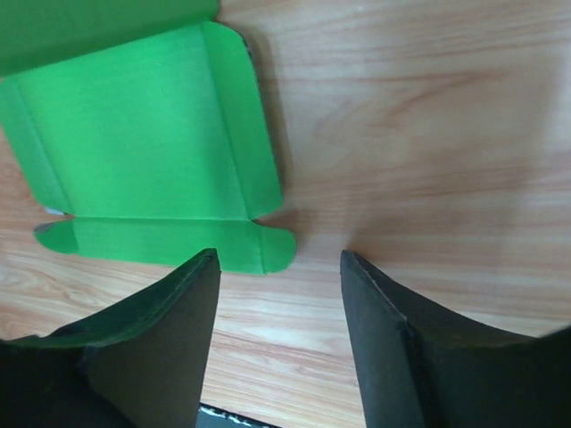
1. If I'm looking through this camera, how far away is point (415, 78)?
4.4 inches
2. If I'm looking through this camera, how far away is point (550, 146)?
4.1 inches
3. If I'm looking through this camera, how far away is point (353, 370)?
7.0 inches
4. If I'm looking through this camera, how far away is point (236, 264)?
6.7 inches
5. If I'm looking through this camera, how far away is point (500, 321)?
5.3 inches
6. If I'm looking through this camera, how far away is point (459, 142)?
4.5 inches
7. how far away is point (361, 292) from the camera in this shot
4.3 inches
